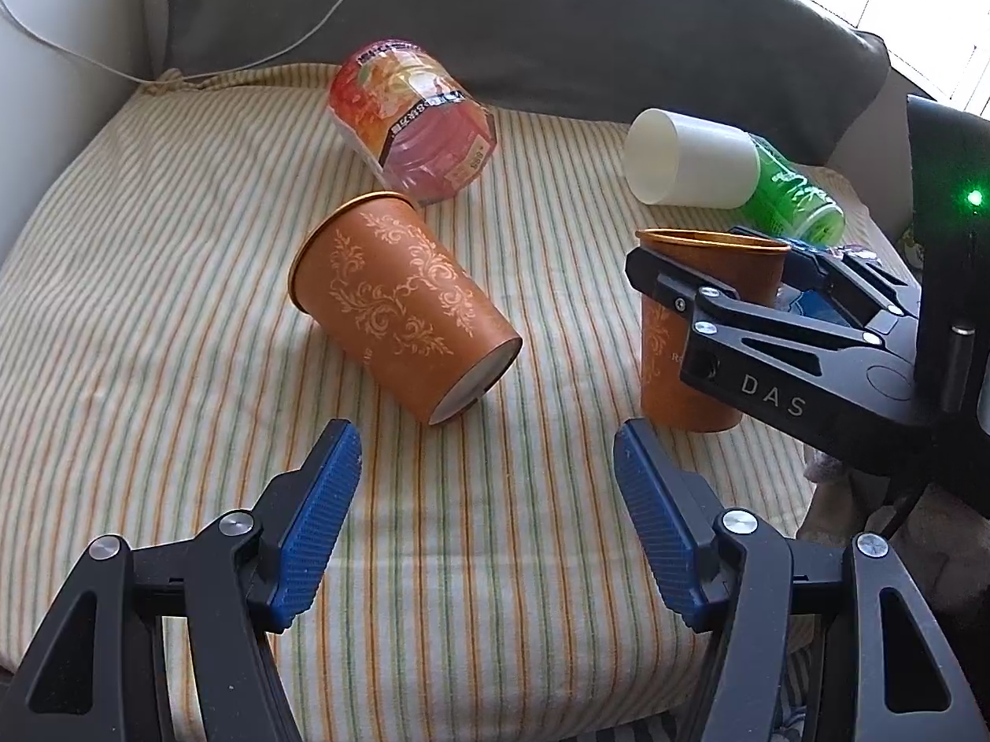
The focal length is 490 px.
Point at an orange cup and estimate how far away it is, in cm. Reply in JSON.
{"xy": [372, 274], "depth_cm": 18.0}
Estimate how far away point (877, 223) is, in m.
0.613
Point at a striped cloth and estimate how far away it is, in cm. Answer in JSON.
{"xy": [141, 370], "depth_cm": 18.9}
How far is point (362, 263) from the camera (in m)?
0.181
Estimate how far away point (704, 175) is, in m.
0.319
